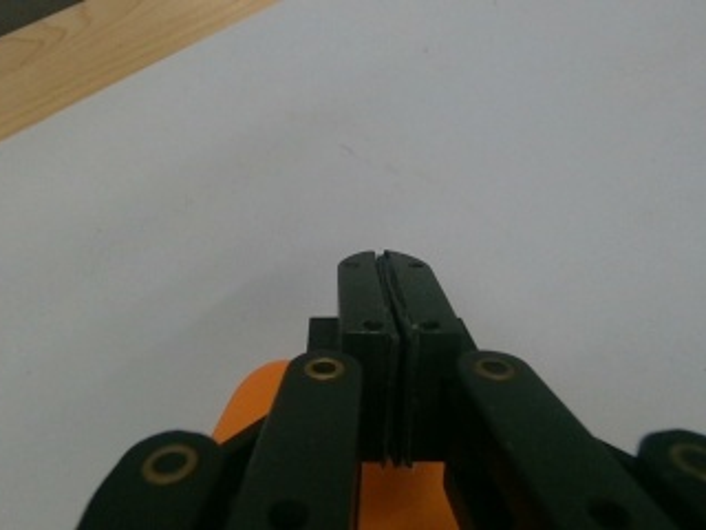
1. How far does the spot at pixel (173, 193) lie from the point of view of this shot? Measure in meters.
Its depth is about 0.150 meters.
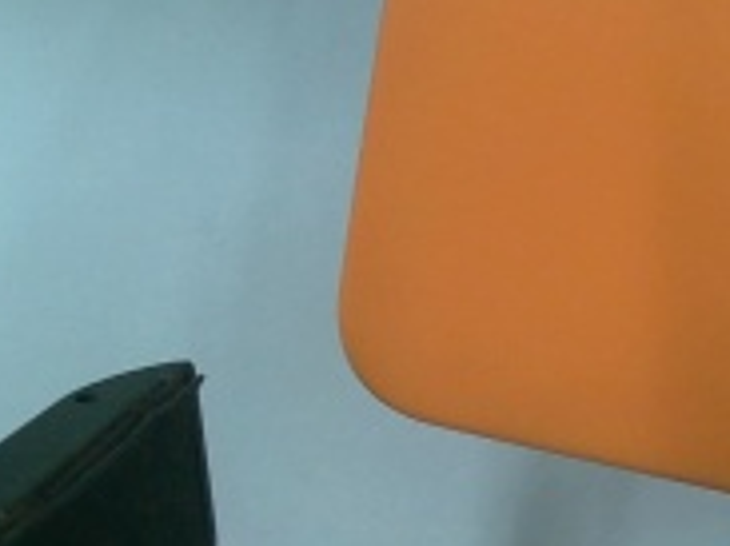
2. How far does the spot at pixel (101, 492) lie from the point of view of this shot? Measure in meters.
Its depth is about 0.069 meters.
